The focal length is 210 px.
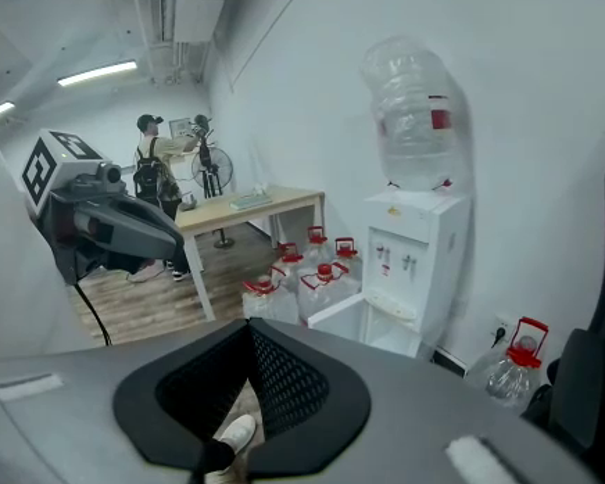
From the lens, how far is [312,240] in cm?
137.9

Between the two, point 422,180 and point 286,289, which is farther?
point 286,289

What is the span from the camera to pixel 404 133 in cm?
59.7

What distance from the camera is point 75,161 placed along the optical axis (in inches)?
4.95

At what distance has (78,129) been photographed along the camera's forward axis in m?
2.154

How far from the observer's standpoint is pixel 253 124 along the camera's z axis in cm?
211.4

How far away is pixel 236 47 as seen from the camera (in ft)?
6.022

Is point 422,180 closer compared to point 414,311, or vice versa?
point 422,180

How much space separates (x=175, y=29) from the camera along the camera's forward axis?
1.468 meters

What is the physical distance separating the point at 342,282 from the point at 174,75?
4743 mm

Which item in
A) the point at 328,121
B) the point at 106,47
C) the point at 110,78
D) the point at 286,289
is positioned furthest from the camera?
the point at 110,78

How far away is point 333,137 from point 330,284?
856 mm

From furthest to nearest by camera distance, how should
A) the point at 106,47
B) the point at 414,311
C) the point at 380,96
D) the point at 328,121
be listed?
the point at 106,47 > the point at 328,121 > the point at 414,311 > the point at 380,96

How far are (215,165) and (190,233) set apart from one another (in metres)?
1.699

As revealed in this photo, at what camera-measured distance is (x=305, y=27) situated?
98.3cm

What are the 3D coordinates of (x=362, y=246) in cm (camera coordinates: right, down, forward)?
(36.2, 2.7, 127.9)

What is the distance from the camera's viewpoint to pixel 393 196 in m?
0.726

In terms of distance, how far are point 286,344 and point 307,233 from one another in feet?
5.412

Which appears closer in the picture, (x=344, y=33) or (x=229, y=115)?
(x=344, y=33)

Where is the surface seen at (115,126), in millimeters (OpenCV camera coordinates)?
(-3474, -2178, 2598)

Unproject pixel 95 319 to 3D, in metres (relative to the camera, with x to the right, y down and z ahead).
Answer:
(-1.761, 0.769, 1.249)

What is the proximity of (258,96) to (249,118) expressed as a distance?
0.407 meters

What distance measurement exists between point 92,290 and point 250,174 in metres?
2.467
